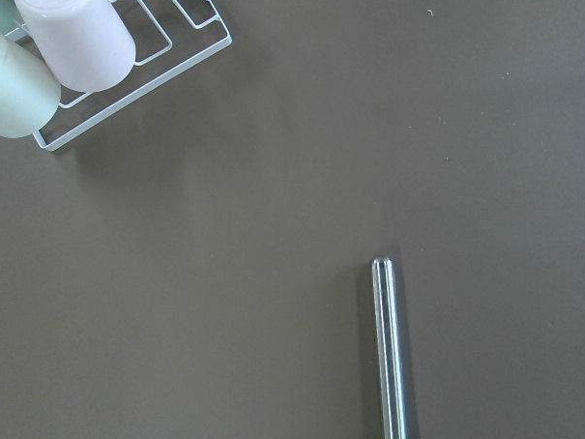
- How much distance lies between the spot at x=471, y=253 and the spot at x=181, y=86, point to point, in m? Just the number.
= 0.346
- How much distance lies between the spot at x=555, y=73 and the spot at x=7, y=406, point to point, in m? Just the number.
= 0.657
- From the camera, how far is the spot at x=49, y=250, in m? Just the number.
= 0.471
